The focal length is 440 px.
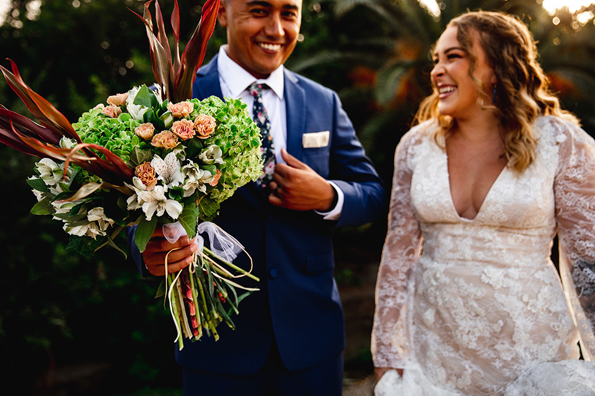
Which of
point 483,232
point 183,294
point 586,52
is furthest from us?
point 586,52

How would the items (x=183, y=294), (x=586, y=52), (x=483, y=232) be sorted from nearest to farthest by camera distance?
1. (x=183, y=294)
2. (x=483, y=232)
3. (x=586, y=52)

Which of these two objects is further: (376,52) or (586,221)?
(376,52)

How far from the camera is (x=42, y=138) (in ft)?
4.96

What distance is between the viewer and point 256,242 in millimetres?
2119

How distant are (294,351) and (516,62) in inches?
72.2

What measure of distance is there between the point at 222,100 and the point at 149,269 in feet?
3.09

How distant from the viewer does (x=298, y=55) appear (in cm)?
530

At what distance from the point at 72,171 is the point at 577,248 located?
2173 millimetres

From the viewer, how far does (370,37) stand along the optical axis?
645 centimetres

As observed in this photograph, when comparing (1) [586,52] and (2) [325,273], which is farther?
(1) [586,52]

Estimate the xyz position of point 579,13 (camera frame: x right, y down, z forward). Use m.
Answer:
(3.94, -2.58, 6.18)

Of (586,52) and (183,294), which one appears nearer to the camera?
(183,294)

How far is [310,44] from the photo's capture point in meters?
5.36

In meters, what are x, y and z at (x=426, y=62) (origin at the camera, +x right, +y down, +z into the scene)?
(1.66, -1.75, 5.70)

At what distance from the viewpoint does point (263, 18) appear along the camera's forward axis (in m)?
2.17

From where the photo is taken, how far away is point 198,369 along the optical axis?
6.84 ft

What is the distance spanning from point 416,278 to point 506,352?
55 cm

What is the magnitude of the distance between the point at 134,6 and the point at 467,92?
409 cm

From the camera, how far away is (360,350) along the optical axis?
191 inches

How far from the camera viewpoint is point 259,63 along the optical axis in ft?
7.26

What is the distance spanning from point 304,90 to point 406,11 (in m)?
4.32

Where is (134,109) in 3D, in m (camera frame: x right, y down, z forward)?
(-0.57, -0.31, 1.55)
